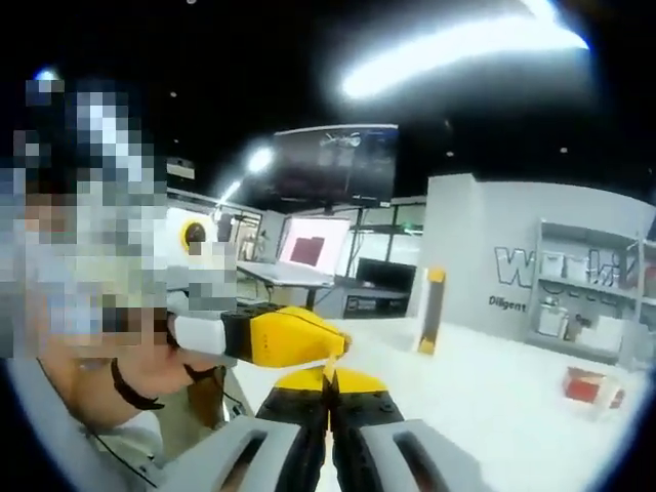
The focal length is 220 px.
Find the distance between the spot at pixel (514, 292) and the camera. I need it in m. Digits only.
1.94
Pick the nearer of the spot at pixel (358, 166) and the spot at pixel (235, 376).
spot at pixel (235, 376)
Let me know the depth of the spot at pixel (477, 259). I need it in m. Digits only.
2.36
How far is the spot at pixel (235, 376) away from the spot at pixel (250, 410)? I need it in m. Digits only.
0.07
Depth of the spot at pixel (436, 98) from the viewer? I need it in m. Digits only.
1.47
